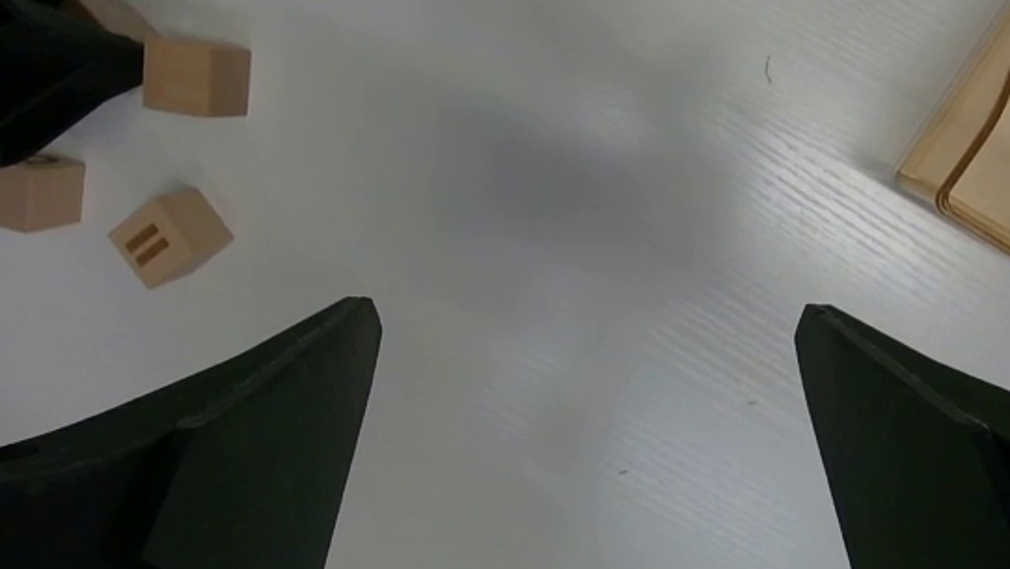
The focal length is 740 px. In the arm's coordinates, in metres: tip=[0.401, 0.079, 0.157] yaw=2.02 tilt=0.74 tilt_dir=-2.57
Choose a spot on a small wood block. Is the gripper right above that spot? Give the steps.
Small wood block: at (174, 234)
Going straight down, the gripper lands at: (627, 217)
Gap right in the picture ≈ -0.193 m
Gap up in the picture ≈ -0.006 m
Picture right, in the arm's axes = (cos(yaw), sin(yaw)) = (cos(2.02), sin(2.02)) = (-0.434, 0.901)
Picture up, in the arm's axes = (-sin(yaw), cos(yaw)) = (-0.901, -0.434)
Move = gap right · picture right + gap up · picture up = -0.193 · (-0.434, 0.901) + (-0.006) · (-0.901, -0.434) = (0.089, -0.171) m
Target = tip + move = (0.401, 0.079) + (0.089, -0.171) = (0.490, -0.092) m
Distance to move = √(0.089² + (-0.171)²) = 0.193 m
Lined up (within 0.02 m)? 0.193 ≥ 0.02, so no
